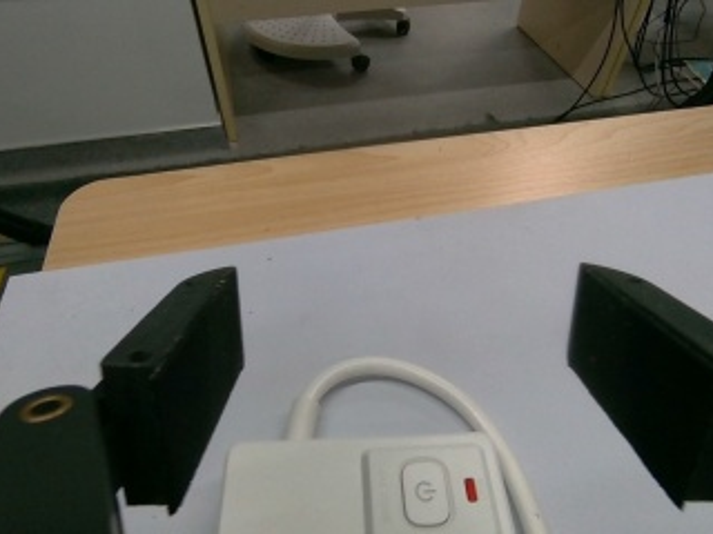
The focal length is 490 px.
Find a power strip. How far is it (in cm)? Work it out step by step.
Location: (404, 483)
Edge pixels: (226, 482), (502, 482)
Size in pixels = 502 - 226 = 276 px
Actual size: about 8.5 cm
Depth = focal length * actual size / size in pixels = 490 * 8.5 / 276 = 15.1 cm
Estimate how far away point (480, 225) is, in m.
0.260
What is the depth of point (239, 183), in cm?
31.6
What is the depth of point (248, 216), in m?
0.295
